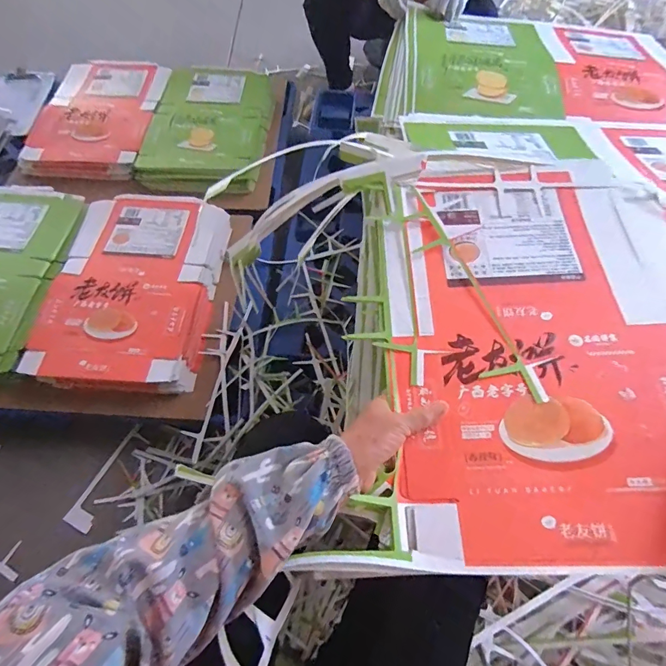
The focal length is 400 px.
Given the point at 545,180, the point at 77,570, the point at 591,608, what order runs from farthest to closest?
the point at 591,608 → the point at 545,180 → the point at 77,570

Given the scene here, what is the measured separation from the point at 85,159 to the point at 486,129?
40.32 inches

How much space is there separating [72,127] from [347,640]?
1369 mm

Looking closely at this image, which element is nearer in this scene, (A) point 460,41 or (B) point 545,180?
(B) point 545,180

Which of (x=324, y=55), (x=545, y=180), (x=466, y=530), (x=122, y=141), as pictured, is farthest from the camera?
(x=324, y=55)

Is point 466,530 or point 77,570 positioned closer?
point 77,570

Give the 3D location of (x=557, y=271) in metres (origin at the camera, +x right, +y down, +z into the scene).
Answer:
(0.266, -0.073, 0.475)

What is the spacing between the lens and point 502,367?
0.426 meters

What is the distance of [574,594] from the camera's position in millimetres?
651

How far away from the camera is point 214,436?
0.799 metres

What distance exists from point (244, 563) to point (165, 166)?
41.40 inches

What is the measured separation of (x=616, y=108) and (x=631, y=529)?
0.835 m

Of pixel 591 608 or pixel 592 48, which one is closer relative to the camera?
pixel 591 608

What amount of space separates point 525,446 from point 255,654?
13.88 inches

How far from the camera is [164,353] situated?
76.9 cm

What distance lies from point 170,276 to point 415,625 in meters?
0.750

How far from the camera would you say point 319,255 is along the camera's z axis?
100.3cm

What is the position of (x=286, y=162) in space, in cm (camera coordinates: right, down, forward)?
(-13.6, -49.7, 116.4)

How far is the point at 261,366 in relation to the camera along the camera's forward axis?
2.760 ft

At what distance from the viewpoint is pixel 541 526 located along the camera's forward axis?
1.185 feet

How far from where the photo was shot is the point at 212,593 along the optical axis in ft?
1.032

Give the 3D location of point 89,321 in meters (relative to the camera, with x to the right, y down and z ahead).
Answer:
(-0.491, -0.024, 0.808)

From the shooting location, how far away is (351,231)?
1064mm
